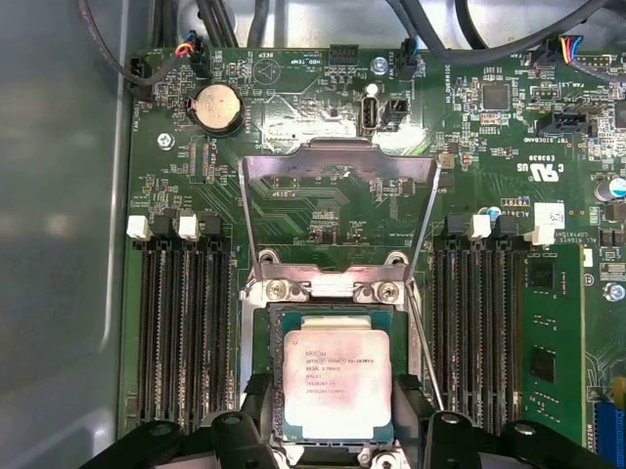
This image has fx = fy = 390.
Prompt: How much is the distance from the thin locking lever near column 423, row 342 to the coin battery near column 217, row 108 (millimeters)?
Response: 132 mm

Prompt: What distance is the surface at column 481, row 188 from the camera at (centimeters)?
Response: 16.8 cm

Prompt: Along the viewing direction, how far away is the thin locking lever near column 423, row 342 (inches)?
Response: 6.4 in

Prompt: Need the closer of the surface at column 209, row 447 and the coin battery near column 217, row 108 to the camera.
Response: the surface at column 209, row 447

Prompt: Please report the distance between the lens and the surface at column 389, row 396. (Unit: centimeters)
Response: 15.3 cm

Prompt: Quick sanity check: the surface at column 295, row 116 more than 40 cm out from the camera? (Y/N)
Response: N

